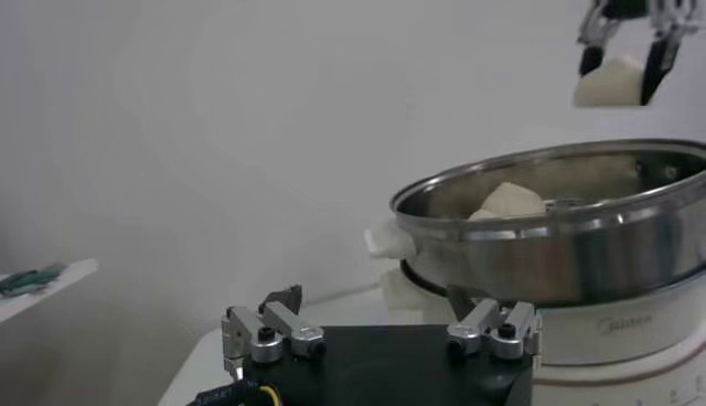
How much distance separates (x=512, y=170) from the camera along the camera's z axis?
0.501 metres

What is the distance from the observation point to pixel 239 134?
2.183 ft

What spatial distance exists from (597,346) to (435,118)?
482mm

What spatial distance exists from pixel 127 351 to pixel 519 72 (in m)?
0.952

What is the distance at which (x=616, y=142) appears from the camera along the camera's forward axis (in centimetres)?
43.6

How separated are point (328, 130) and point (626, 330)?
52.7 cm

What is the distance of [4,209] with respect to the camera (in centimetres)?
68.1

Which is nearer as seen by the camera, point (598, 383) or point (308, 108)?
point (598, 383)

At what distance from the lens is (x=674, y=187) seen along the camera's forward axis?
0.800ft

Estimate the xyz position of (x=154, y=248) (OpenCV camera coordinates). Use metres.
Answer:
(-0.387, 0.078, 0.707)

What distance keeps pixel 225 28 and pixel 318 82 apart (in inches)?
7.18

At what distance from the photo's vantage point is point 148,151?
2.188 ft

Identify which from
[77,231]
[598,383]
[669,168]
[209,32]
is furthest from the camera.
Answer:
[77,231]

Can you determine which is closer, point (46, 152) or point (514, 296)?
point (514, 296)

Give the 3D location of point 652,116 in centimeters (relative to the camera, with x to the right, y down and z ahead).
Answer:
(57.0, -17.6, 68.6)

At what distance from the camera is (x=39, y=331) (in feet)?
2.418

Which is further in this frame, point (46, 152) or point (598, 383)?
point (46, 152)

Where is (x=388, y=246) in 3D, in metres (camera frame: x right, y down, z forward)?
(0.035, 0.036, 0.353)

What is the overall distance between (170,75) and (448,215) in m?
0.536

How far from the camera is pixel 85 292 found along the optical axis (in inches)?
28.44

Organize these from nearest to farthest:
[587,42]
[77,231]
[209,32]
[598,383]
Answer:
[598,383] < [587,42] < [209,32] < [77,231]

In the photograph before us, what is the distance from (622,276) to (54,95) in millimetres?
855

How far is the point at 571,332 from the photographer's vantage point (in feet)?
0.900
